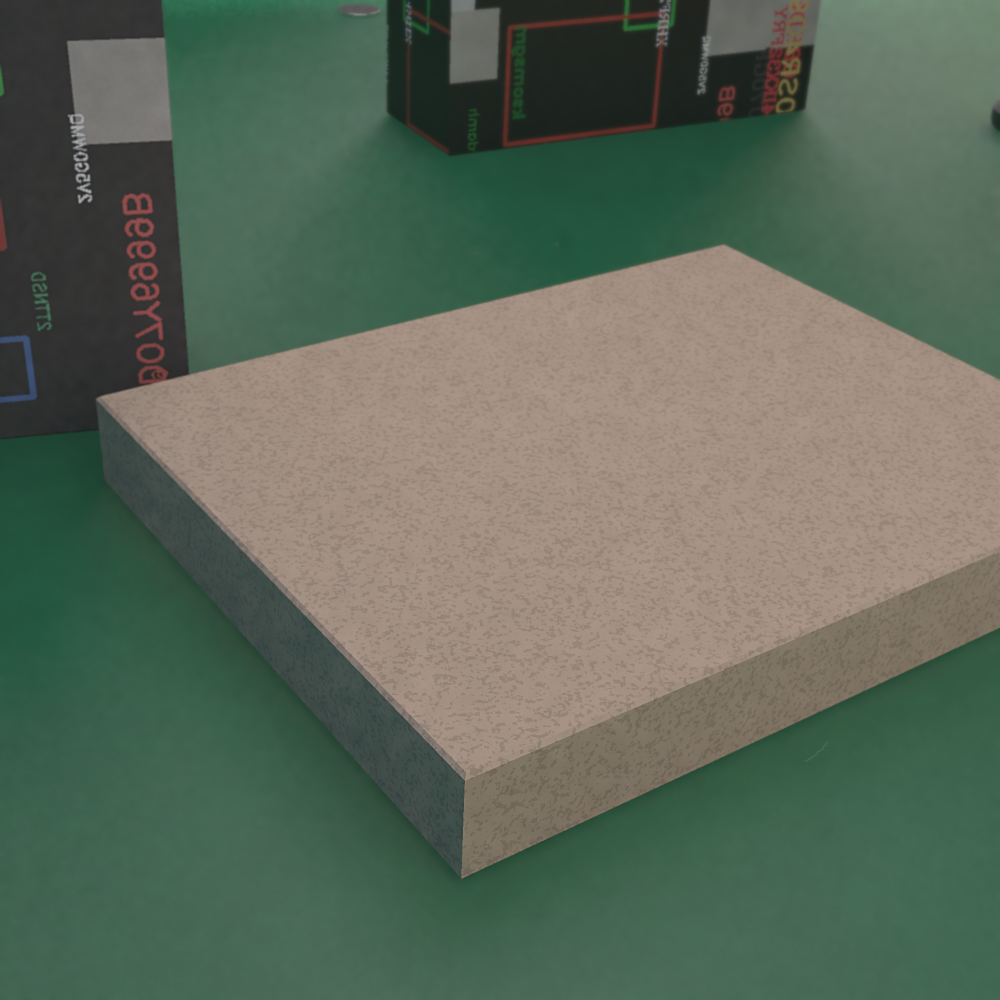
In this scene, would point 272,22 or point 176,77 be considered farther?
point 272,22

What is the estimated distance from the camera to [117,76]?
352 millimetres

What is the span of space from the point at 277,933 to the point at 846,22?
2.205ft

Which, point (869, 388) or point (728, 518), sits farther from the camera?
point (869, 388)

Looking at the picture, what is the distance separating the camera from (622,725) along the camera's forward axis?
271mm

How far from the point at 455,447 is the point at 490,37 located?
281 mm

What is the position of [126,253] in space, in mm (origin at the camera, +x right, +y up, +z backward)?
(-91, 60, -374)

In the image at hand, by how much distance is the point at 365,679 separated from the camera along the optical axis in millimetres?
275

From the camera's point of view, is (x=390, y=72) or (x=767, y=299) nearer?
(x=767, y=299)

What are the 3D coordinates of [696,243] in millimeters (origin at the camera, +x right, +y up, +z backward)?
(67, 88, -525)

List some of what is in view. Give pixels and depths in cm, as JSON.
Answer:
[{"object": "coin", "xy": [358, 10], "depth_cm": 77.6}]

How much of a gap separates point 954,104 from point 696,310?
1.068ft

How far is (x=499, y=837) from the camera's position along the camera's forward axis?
0.265 m

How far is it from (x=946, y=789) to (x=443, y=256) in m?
0.275

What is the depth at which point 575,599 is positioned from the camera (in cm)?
29.7

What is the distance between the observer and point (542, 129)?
60.6 centimetres

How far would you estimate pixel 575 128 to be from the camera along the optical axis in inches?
24.14

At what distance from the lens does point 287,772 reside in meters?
0.287
